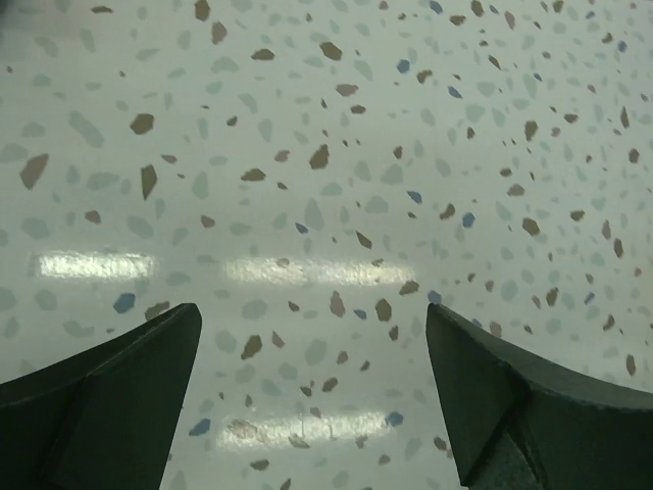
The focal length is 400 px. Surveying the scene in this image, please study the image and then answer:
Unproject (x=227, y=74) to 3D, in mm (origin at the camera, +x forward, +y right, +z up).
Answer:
(325, -87, 143)

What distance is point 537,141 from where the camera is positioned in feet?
1.330

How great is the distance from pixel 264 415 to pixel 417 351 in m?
0.134

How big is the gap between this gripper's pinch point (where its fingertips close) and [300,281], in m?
0.169

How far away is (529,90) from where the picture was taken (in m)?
0.412

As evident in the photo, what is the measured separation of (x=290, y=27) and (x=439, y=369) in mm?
327

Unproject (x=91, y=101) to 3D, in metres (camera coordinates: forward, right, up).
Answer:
(0.293, -0.180, 0.109)

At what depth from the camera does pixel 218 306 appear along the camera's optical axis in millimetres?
296

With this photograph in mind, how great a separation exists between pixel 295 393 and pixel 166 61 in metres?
0.278

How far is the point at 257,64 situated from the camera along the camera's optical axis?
33.3 centimetres

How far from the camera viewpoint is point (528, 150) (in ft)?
1.312

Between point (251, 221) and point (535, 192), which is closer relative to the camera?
point (251, 221)

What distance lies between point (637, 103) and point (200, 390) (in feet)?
1.802

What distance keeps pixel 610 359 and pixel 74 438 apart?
459mm

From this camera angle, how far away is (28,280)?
265 millimetres

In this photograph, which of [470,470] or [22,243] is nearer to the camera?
[470,470]

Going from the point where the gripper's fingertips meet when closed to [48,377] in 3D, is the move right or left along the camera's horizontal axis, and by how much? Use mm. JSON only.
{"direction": "left", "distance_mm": 50}

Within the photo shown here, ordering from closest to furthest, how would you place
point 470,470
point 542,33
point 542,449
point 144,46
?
point 542,449 → point 470,470 → point 144,46 → point 542,33

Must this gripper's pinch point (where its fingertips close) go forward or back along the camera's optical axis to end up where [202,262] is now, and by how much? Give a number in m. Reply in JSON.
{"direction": "forward", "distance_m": 0.149}

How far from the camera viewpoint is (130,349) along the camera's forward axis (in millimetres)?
98

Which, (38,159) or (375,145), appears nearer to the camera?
(38,159)

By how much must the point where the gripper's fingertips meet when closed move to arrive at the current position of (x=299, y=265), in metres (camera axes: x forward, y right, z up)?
(0.170, -0.019, 0.010)

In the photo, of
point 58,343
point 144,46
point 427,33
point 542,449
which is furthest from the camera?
point 427,33

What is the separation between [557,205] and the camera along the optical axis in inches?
15.75

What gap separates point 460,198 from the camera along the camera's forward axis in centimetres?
36.9

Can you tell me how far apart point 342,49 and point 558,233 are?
27.5 centimetres

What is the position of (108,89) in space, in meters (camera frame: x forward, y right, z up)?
(0.297, -0.170, 0.120)
